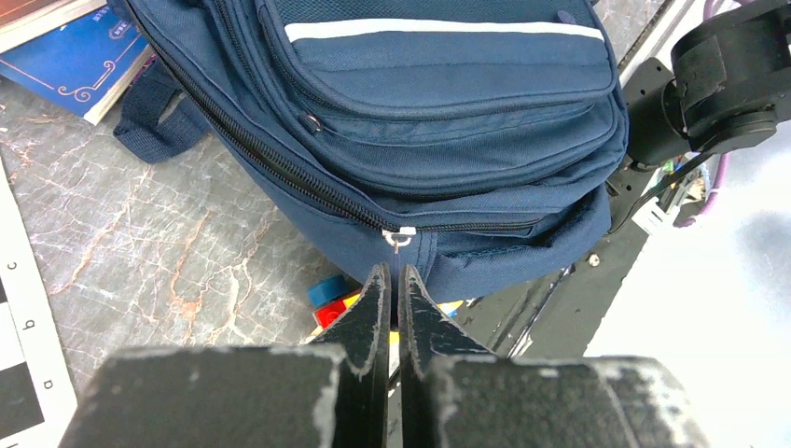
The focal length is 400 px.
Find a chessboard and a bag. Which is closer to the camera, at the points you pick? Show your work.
Chessboard: pixel (36, 389), depth ≈ 23.3 cm
Bag: pixel (419, 119), depth ≈ 19.1 cm
Depths: 19.1 < 23.3
Answer: bag
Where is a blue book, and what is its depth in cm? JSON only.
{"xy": [77, 64], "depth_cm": 24.4}
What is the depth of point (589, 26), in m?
0.270
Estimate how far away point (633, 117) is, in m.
0.357
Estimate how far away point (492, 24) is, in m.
0.220
